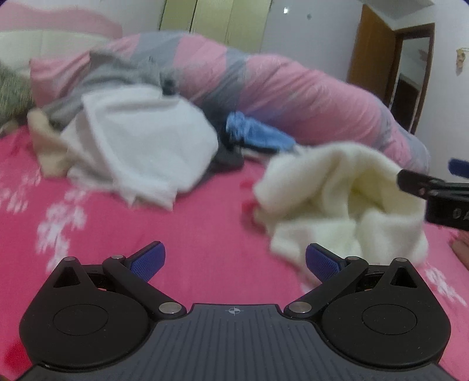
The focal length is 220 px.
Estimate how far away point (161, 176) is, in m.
0.332
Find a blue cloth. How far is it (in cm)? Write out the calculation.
Position in the image: (245, 131)
Endpoints: (226, 122), (286, 150)
Span in pixels = √((286 - 226)² + (150 - 122)²) = 66 px
Physical span ≈ 16.1 cm
Depth = focal length × physical span / span in pixels = 220 × 16.1 / 66 = 53.7 cm
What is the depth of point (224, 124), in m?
0.506
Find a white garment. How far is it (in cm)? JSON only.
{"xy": [137, 142], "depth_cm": 32.8}
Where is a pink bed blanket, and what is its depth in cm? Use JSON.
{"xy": [219, 259], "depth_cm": 24.5}
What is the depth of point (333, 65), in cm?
200.2
